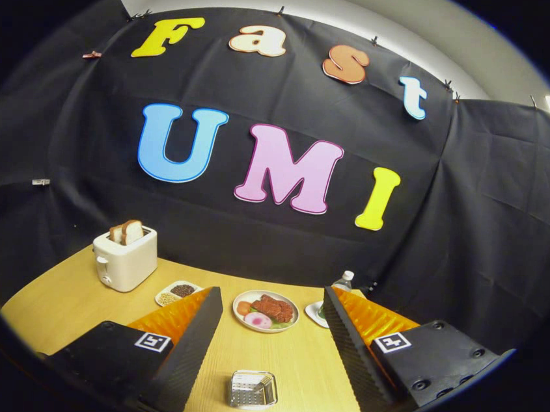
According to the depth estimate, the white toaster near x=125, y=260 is forty-four centimetres from the camera.
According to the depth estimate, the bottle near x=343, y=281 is fifty-two centimetres from the camera.
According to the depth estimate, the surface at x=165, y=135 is sixty-three centimetres from the camera.
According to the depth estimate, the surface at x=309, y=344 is forty-four centimetres from the camera.
